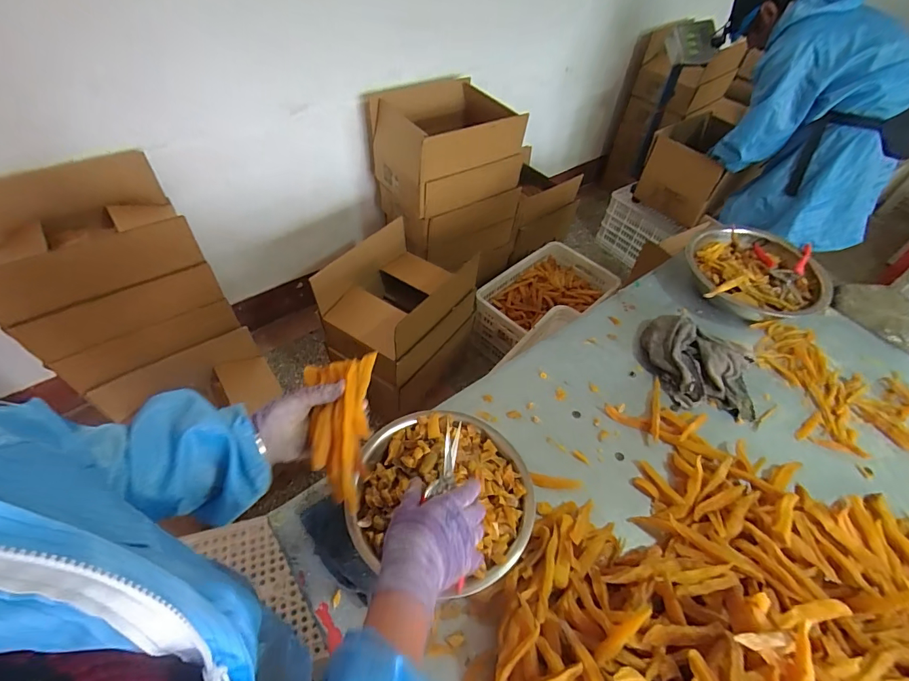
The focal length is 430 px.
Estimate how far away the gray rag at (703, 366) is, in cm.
83.8
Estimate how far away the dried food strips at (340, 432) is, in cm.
53.3
